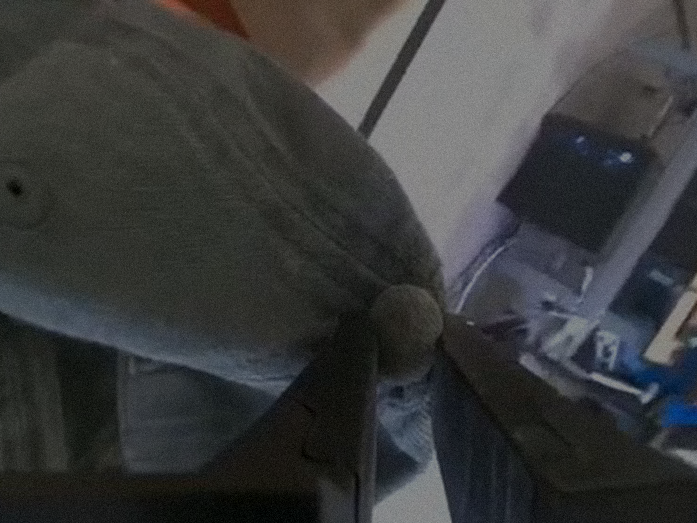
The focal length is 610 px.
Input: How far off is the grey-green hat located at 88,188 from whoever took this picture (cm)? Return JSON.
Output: {"value_cm": 9.8}
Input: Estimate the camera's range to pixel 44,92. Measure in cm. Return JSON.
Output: {"value_cm": 10.3}
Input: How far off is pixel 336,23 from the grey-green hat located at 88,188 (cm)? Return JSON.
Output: {"value_cm": 13.3}
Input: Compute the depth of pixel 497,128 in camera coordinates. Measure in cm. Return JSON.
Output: {"value_cm": 247.8}
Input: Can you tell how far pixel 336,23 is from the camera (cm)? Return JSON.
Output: {"value_cm": 20.5}
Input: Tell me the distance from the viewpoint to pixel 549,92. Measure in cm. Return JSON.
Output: {"value_cm": 262.7}
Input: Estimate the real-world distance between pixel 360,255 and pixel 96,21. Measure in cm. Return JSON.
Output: {"value_cm": 6.8}
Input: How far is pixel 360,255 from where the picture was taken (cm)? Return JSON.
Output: {"value_cm": 10.4}
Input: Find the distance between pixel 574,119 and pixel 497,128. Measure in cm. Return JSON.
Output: {"value_cm": 50.0}
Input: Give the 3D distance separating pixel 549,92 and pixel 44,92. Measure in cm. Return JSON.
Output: {"value_cm": 277.5}
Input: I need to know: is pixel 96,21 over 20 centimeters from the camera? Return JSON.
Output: {"value": false}
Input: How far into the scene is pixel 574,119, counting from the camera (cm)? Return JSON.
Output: {"value_cm": 274.6}
